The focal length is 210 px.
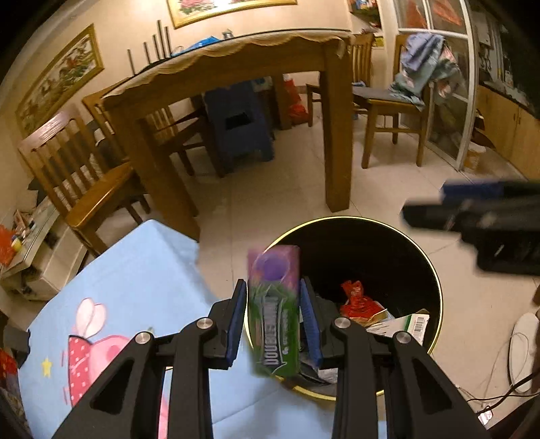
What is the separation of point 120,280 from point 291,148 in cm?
149.4

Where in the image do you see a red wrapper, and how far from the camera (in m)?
(357,301), 0.356 m

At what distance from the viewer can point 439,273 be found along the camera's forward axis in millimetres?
607

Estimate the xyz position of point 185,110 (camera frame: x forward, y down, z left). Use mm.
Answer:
(1603, -1168, 818)

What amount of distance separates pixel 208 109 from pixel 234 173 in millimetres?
480

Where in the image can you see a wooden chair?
[84, 176]

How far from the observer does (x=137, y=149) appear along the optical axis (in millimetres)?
573

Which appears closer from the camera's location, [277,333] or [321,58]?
[277,333]

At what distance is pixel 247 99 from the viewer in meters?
1.07

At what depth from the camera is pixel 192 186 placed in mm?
1355

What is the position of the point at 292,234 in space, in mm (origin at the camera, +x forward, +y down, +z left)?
(289, 1, -29)

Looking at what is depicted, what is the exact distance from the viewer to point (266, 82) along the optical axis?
1.29 meters

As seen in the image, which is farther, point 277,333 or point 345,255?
point 345,255

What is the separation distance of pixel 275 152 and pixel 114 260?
55.07 inches

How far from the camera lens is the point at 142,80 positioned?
40.5cm

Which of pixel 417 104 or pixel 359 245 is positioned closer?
pixel 359 245

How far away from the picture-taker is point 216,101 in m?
1.03

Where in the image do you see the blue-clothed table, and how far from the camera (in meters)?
(135, 270), 0.252 meters

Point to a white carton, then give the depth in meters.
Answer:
(411,324), 0.190 meters

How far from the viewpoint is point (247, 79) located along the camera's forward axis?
0.50 m

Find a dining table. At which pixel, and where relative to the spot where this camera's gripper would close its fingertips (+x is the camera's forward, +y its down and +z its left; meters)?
(337, 135), offset (0.524, -0.384, -0.235)

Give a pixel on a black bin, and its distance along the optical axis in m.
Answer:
(435, 277), 0.195 m

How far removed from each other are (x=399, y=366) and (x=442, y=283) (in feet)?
2.70
